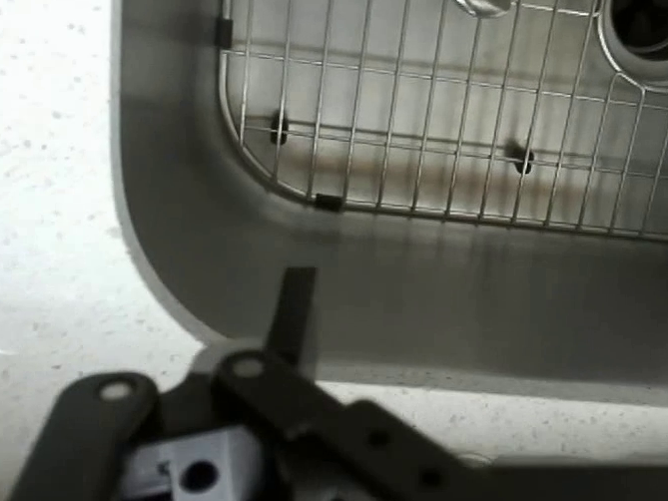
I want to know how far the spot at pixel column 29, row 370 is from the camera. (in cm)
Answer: about 35.8 cm
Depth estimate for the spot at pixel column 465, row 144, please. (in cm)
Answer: about 55.2 cm
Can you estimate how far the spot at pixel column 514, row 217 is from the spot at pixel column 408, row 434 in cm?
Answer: about 49.8 cm
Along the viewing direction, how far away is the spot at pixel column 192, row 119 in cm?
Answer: about 50.1 cm
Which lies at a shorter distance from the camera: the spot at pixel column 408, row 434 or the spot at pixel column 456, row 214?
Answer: the spot at pixel column 408, row 434
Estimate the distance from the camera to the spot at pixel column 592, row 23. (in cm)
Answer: about 52.1 cm
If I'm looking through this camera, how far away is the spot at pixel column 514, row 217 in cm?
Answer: about 56.9 cm
